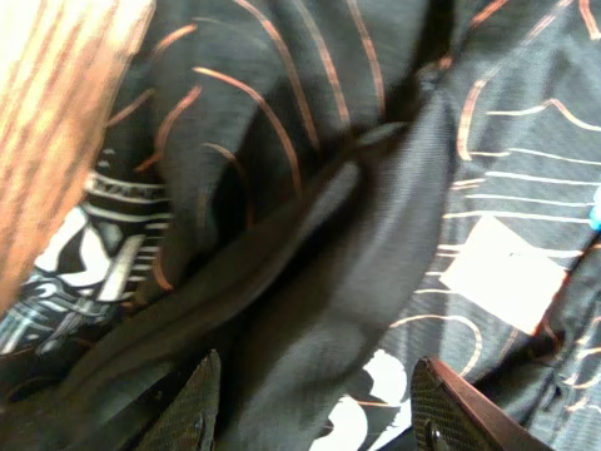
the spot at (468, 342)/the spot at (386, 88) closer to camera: spot at (386, 88)
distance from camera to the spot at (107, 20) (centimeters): 8.9
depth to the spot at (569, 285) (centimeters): 13.2
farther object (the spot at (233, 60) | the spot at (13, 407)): spot at (13, 407)
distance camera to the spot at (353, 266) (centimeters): 7.9
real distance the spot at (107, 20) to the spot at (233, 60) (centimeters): 2.9
